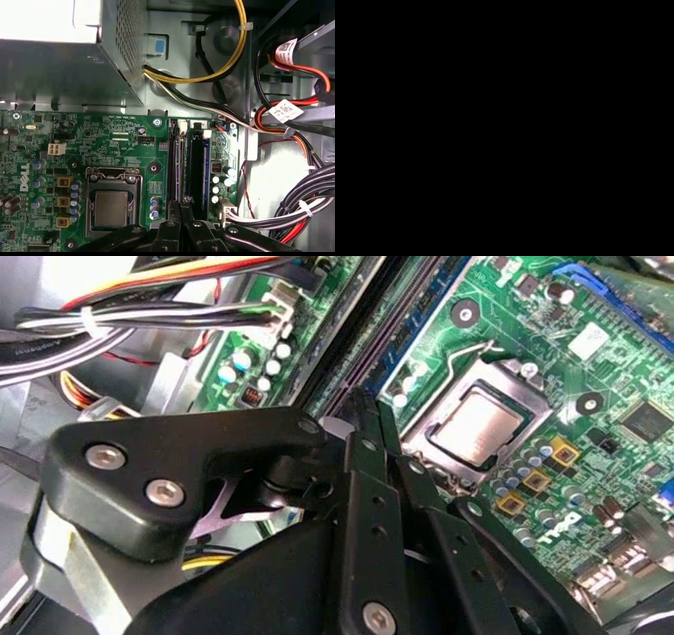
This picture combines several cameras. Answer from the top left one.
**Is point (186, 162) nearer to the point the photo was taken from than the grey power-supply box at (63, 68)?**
no

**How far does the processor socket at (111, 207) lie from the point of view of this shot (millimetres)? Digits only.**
190

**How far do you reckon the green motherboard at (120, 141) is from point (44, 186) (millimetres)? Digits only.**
83

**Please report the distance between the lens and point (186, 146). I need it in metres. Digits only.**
0.194

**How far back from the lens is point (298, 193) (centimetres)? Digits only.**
15.4

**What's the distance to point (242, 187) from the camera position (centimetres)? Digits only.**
20.9

